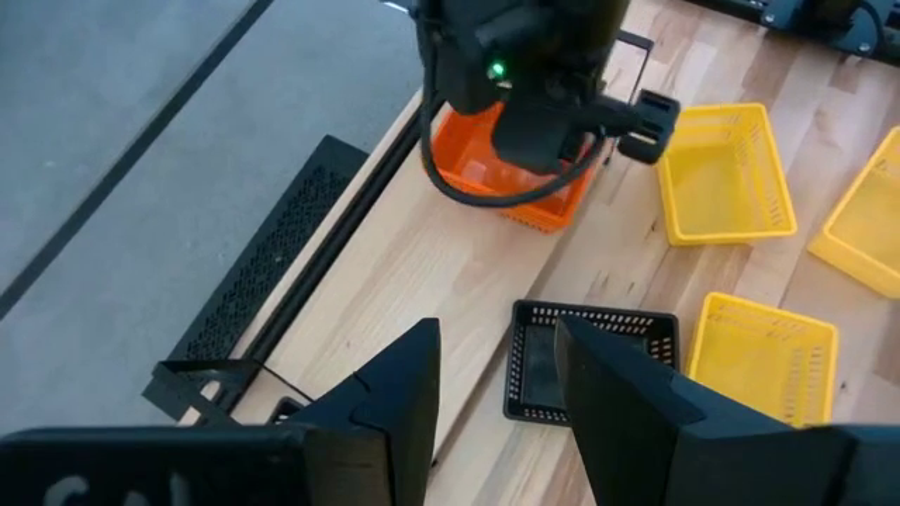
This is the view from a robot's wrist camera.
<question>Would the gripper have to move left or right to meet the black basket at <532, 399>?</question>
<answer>Right.</answer>
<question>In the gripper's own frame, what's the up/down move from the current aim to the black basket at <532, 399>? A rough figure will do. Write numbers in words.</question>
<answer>Down: twenty-four centimetres.</answer>
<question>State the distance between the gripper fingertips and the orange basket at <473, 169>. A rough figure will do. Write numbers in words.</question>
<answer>Forty-four centimetres.</answer>
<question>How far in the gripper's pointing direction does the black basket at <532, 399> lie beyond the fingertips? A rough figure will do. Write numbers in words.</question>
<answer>Twenty-nine centimetres.</answer>
